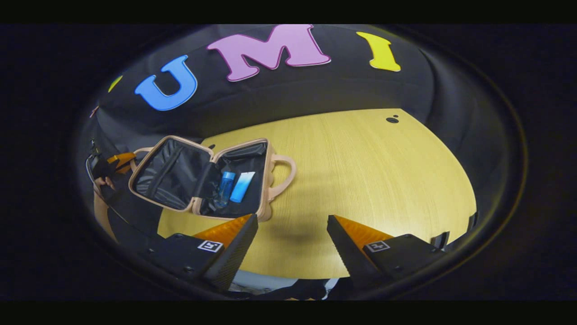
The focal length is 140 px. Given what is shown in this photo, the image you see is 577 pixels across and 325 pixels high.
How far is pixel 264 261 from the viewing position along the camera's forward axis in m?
0.238

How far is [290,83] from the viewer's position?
1.320ft

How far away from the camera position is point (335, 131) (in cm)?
47.1

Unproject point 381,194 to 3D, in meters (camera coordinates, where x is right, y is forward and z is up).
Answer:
(0.229, 0.273, -0.060)

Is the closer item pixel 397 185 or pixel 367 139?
pixel 397 185

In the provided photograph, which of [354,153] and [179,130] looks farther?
[179,130]

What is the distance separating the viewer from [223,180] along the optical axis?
0.392 metres

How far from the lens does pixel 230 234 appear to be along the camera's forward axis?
3.84 inches

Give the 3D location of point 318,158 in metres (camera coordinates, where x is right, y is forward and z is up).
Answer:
(0.090, 0.408, 0.052)

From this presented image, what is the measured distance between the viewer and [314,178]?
0.361 meters

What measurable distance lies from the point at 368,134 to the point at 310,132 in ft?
0.750

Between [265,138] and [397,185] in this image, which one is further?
[265,138]

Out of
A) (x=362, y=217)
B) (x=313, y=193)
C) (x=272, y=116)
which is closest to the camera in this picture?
(x=362, y=217)

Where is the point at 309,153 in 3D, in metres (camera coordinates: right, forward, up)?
(0.066, 0.430, 0.073)

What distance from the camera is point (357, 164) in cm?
35.5

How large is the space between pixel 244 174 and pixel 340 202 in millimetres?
292

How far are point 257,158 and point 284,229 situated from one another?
26.6 cm

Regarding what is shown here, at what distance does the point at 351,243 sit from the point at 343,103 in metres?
0.626

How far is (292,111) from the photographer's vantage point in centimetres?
55.5

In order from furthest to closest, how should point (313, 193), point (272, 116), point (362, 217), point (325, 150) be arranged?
point (272, 116) → point (325, 150) → point (313, 193) → point (362, 217)

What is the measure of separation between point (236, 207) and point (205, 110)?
1.687ft

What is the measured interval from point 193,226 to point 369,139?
2.334 ft

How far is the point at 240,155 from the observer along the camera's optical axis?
0.433 metres
